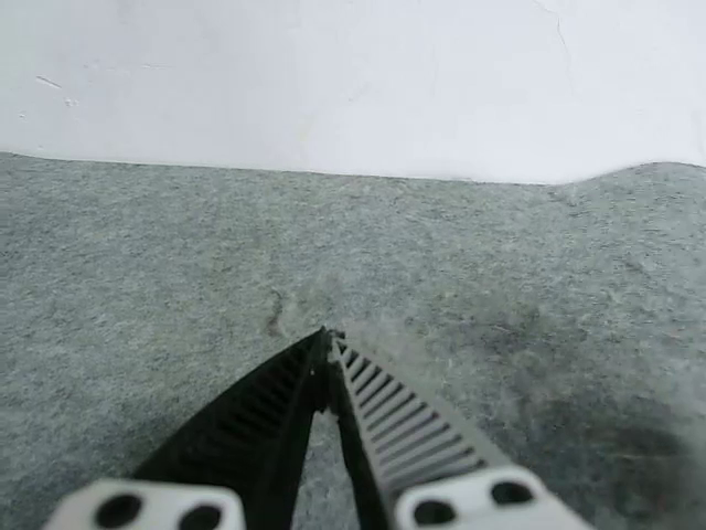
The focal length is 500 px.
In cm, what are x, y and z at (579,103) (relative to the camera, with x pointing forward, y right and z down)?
(40.6, 18.4, -13.2)

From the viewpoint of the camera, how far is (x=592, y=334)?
0.949 feet

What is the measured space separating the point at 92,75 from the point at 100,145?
64mm

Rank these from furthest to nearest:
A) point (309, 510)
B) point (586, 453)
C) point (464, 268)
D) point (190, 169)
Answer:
point (190, 169), point (464, 268), point (586, 453), point (309, 510)

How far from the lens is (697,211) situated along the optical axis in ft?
1.34

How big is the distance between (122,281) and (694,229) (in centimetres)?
42.0

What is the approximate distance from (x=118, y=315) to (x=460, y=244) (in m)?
0.23

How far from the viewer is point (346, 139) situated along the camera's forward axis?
0.44 meters

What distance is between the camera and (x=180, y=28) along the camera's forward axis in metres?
0.40

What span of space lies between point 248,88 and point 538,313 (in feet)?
0.97

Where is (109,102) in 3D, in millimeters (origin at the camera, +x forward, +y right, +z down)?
(443, -216, -145)

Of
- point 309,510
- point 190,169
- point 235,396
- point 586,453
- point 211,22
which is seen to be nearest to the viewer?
point 235,396

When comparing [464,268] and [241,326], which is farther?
[464,268]

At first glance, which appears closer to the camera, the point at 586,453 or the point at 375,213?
the point at 586,453

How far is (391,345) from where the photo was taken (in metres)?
0.28

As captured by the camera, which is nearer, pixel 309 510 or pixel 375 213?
pixel 309 510

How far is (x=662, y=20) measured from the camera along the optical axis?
0.37 metres

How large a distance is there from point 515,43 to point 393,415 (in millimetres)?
370

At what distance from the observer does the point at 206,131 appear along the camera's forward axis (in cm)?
45.2

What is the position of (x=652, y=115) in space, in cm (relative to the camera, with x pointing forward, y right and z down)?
(40.5, 24.3, -12.2)

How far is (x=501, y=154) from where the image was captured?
437mm

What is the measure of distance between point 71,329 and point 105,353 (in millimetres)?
33

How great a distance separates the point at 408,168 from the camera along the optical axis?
0.45 metres
